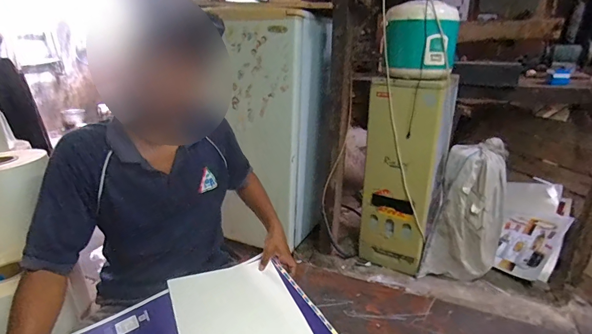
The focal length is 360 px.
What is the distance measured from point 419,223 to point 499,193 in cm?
32.8

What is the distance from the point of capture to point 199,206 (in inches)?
38.00

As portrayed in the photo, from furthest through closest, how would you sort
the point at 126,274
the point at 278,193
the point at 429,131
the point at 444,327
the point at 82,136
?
the point at 278,193
the point at 429,131
the point at 444,327
the point at 126,274
the point at 82,136

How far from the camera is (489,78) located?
173.6 centimetres

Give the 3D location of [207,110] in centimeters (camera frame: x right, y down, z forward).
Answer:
(-22.2, -14.2, 90.3)

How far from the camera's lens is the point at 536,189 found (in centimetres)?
166.4

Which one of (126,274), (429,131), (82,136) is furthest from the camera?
(429,131)

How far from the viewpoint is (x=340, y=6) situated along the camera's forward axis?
1392 mm

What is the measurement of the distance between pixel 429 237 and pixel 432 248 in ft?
0.19

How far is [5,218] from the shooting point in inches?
38.17

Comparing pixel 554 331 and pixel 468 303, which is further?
pixel 468 303

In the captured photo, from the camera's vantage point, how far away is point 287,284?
99.1 cm

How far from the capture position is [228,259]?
113.8 cm

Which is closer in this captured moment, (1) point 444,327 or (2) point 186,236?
(2) point 186,236

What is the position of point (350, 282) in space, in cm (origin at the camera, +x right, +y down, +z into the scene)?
(22.1, 47.3, 147.2)

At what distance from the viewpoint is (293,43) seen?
1336mm

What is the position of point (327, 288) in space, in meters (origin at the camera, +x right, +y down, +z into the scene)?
(0.124, 0.484, 1.438)

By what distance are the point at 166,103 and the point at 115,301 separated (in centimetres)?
53.0

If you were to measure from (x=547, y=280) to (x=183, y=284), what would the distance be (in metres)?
1.41

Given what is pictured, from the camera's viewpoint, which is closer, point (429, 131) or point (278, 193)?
point (429, 131)

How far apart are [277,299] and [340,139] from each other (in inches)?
30.81

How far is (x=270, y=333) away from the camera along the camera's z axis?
0.86 metres

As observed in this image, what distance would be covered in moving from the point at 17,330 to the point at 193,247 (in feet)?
1.31
